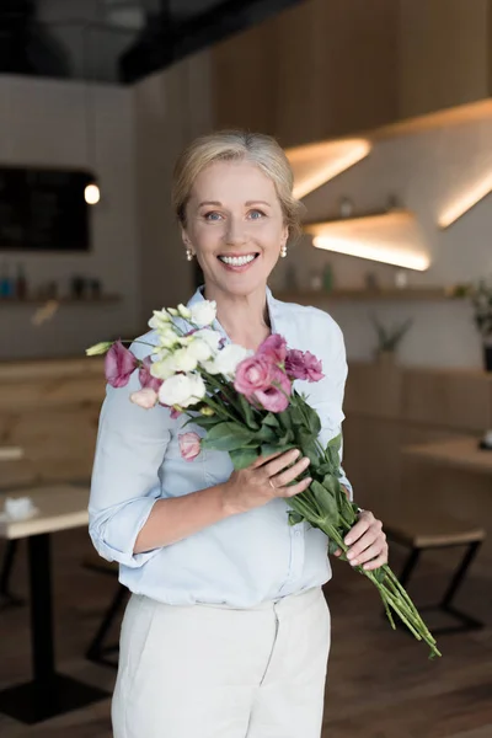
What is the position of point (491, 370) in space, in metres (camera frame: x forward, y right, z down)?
(5.13, 1.32, 0.01)

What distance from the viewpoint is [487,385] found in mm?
5082

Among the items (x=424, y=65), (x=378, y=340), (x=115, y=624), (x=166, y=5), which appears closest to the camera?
(x=115, y=624)

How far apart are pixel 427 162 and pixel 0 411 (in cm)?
327

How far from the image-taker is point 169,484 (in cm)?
142

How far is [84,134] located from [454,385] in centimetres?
479

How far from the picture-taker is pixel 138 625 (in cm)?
140

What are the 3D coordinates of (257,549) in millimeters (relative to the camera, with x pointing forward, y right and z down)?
(1384, 17, 261)

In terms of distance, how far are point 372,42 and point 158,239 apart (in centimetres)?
341

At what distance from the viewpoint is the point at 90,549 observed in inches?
229

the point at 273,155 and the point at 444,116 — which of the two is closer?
the point at 273,155

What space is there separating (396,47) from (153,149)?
11.5 ft

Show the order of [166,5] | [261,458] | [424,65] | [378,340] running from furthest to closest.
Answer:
[166,5] → [378,340] → [424,65] → [261,458]

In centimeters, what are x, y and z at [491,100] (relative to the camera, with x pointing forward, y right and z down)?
(488, 125, -137)

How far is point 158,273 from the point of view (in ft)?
28.0

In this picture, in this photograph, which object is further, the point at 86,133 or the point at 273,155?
the point at 86,133

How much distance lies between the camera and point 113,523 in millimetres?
1346

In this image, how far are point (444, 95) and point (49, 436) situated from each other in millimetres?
3564

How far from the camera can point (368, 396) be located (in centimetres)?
599

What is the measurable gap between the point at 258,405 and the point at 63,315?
7579 millimetres

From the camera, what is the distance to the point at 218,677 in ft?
4.51

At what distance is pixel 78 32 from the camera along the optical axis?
801cm

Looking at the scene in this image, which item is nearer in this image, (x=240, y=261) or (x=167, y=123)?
(x=240, y=261)
